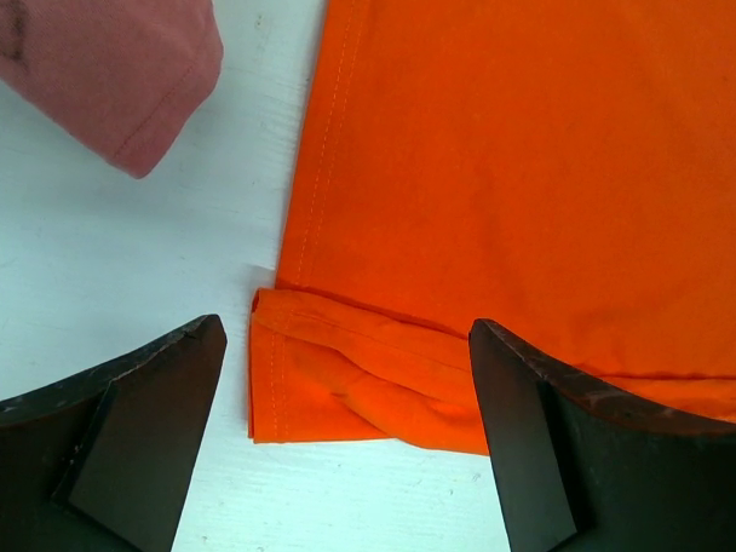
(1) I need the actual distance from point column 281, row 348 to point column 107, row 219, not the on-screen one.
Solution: That's roughly 0.104 m.
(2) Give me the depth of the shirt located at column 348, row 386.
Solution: Approximately 0.257 m.
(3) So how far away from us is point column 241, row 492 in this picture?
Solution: Point column 241, row 492 sits about 0.274 m away.
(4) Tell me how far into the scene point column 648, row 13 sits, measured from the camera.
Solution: Point column 648, row 13 sits about 0.246 m away.
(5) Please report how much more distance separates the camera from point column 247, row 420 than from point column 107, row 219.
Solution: Close to 0.044 m.
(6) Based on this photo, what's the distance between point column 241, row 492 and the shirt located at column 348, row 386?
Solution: My estimate is 0.093 m.
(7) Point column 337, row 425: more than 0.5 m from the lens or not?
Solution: no
